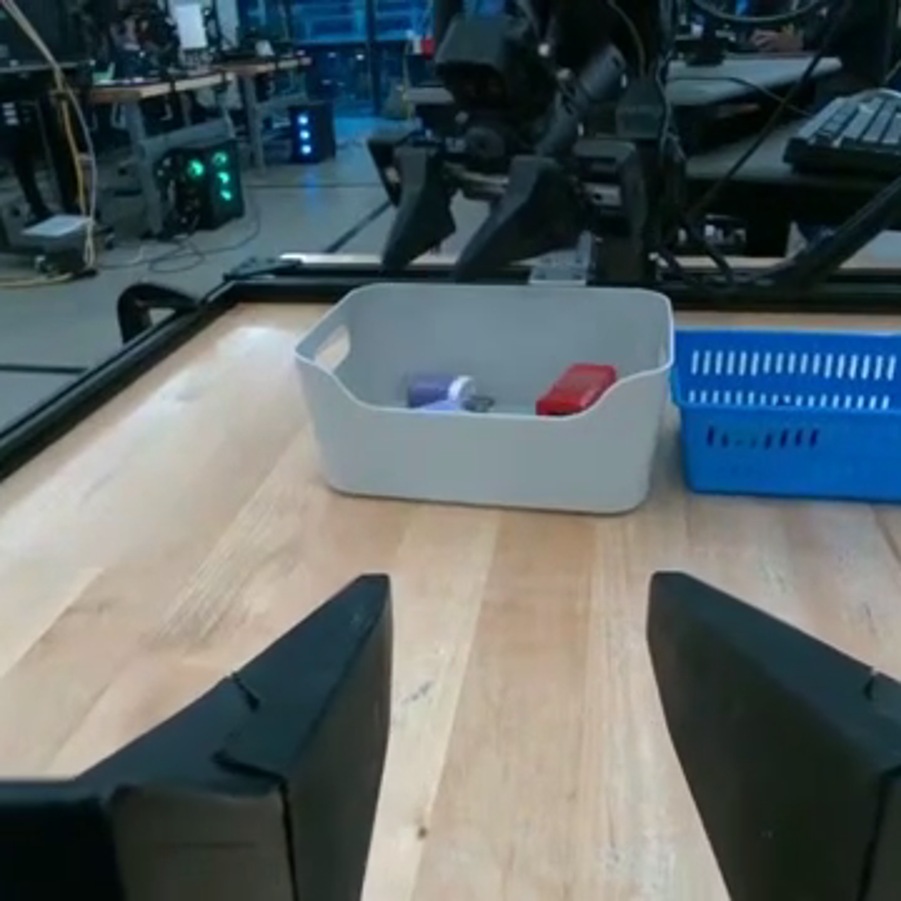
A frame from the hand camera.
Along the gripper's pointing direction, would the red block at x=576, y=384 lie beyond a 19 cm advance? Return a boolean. true
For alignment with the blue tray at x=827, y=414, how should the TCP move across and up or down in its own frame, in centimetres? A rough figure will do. right: 17 cm and down: 6 cm
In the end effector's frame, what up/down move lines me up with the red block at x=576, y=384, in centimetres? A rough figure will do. down: 6 cm
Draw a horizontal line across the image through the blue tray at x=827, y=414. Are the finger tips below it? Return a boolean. true
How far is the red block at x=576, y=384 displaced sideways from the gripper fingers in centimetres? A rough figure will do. right: 6 cm
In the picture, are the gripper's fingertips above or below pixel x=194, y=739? above
